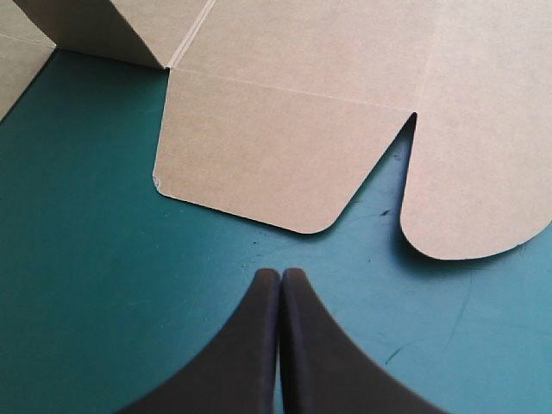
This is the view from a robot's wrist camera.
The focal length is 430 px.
the point at x=231, y=34 further than 28 in from cam
Yes or no? No
The point at x=490, y=391 is less than 5 in from camera, true? Yes or no? No
Please report the distance between the lens and the point at x=209, y=121. Measure in inches. Tell me briefly. Approximately 11.8 in.
